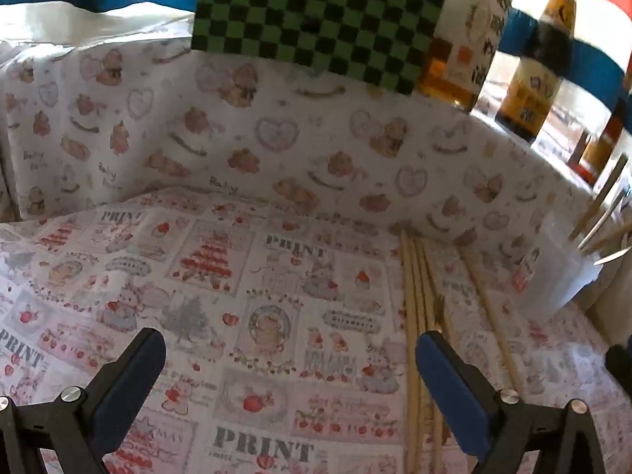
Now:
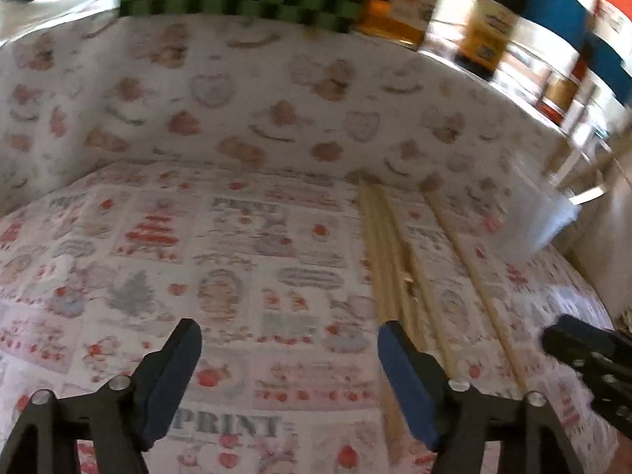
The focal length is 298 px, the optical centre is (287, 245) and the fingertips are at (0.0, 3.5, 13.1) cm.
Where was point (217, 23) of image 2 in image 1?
[288, 71]
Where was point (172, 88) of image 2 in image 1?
[237, 126]
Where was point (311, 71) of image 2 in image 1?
[369, 127]
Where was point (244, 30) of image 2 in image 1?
[312, 81]
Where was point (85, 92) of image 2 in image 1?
[151, 115]
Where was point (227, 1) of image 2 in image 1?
[298, 50]
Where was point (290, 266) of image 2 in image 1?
[334, 309]
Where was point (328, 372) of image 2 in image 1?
[361, 408]
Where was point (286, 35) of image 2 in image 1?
[350, 90]
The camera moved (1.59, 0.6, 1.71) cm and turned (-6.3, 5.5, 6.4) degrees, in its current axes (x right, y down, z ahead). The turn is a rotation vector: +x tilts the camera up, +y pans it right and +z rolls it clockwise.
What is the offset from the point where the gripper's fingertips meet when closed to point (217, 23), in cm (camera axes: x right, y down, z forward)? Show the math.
In image 1: (288, 71)
Lens distortion: too large to triangulate
Depth ≈ 16.9 cm
Right of the camera ≈ -5.1 cm
Down from the camera ≈ -16.2 cm
From the fingertips = (right, down, depth) − fingertips = (-5.1, -16.2, 16.9) − (0.0, 3.5, 13.1) = (-5.1, -19.7, 3.8) cm
Would the fingertips close on that exact spot? no
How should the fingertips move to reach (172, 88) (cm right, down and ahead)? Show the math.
In image 1: (237, 126)
Lens distortion: too large to triangulate
Depth ≈ 20.0 cm
Right of the camera ≈ -9.2 cm
Down from the camera ≈ -12.4 cm
From the fingertips = (right, down, depth) − fingertips = (-9.2, -12.4, 20.0) − (0.0, 3.5, 13.1) = (-9.2, -15.9, 6.9) cm
Would the fingertips close on that exact spot? no
